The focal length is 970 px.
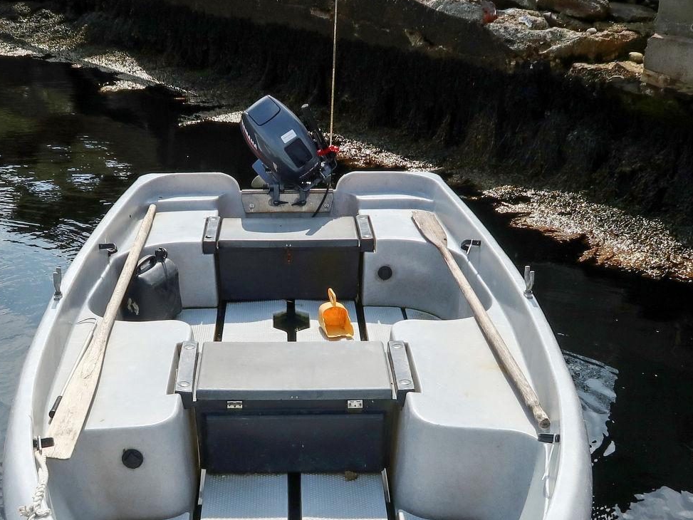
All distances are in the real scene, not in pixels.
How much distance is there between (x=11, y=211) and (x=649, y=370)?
23.2ft

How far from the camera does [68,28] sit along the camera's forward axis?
18616 millimetres

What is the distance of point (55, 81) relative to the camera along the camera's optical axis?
53.6 feet

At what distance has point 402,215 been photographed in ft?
23.2

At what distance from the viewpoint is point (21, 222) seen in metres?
10.5

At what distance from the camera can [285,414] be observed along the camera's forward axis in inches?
186

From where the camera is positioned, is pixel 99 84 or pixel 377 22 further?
pixel 99 84

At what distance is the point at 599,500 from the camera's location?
19.8 feet

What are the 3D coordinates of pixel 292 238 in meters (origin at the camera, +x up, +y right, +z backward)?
(0.14, -0.36, -6.50)

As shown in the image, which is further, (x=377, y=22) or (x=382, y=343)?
(x=377, y=22)

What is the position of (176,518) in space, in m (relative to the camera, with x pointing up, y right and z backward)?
(-1.29, -0.84, -4.72)

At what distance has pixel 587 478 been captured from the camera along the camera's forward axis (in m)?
4.24

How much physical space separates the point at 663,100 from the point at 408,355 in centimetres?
636

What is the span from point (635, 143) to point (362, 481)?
6.62 meters

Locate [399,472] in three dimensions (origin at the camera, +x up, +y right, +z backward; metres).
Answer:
(-1.07, 0.27, -4.82)

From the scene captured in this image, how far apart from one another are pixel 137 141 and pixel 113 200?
7.59 ft

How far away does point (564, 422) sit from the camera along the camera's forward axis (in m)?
4.46

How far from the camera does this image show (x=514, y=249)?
9.72m

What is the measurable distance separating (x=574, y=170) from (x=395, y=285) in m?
4.85

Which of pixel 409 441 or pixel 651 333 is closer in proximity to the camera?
pixel 409 441

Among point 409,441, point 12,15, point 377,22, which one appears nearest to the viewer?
point 409,441

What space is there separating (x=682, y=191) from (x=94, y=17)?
1226 centimetres

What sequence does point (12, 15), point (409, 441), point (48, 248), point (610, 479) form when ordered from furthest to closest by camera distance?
point (12, 15)
point (48, 248)
point (610, 479)
point (409, 441)
